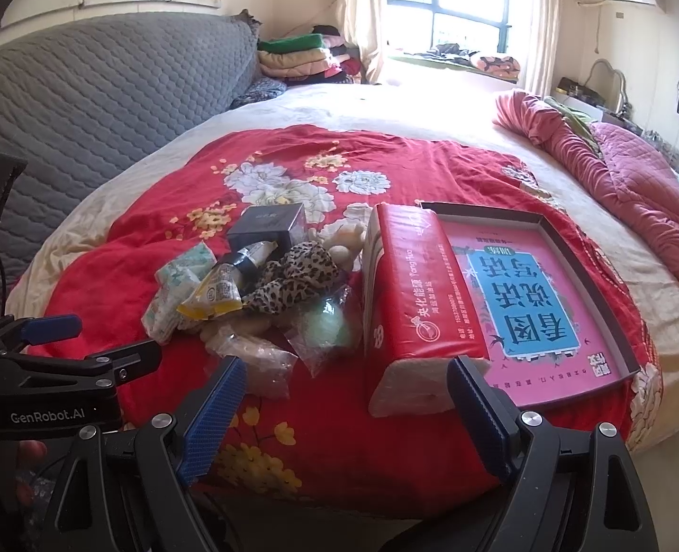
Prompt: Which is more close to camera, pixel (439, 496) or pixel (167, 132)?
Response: pixel (439, 496)

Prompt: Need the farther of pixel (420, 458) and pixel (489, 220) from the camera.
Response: pixel (489, 220)

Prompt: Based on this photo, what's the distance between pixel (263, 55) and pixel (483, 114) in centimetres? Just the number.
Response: 143.8

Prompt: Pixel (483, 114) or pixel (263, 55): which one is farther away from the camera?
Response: pixel (263, 55)

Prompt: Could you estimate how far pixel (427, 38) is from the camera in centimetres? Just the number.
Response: 250.0

